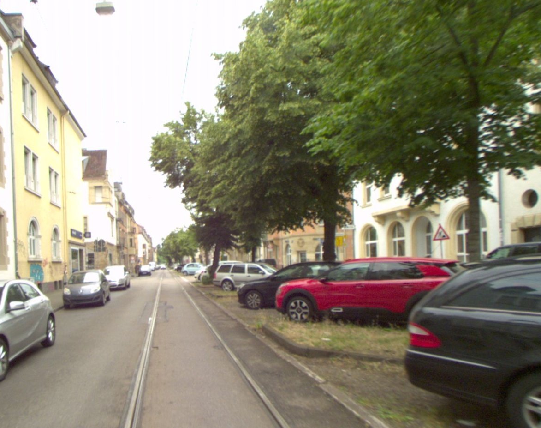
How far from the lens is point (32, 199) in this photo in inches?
762

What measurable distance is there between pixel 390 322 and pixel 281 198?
5210 mm

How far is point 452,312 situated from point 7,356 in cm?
555

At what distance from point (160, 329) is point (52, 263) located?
621 inches

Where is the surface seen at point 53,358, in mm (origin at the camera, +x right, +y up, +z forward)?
(-4062, -2668, 6946)

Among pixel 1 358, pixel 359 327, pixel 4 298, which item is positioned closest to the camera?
pixel 1 358

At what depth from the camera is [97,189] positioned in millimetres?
46422

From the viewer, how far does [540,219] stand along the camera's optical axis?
20.5m

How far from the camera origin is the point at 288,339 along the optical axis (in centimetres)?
783

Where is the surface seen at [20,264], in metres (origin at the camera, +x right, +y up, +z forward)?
(-11.39, -2.15, 17.02)

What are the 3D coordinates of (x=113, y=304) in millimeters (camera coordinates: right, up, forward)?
(-6617, -3760, 16472)

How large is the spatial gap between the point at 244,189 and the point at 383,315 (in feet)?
17.5

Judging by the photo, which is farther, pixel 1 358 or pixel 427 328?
pixel 1 358

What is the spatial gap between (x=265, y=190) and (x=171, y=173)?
11752 millimetres

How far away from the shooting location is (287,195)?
13.2m

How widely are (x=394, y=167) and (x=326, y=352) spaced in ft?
9.73

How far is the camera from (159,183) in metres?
26.0

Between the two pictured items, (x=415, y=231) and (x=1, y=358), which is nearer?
(x=1, y=358)

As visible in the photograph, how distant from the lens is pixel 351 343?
753cm

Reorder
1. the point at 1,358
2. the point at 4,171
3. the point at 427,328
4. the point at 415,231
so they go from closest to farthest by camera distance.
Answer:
the point at 427,328 → the point at 1,358 → the point at 4,171 → the point at 415,231

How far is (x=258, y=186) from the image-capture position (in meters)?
13.1

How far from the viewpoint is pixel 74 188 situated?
1131 inches

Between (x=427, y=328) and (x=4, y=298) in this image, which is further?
(x=4, y=298)
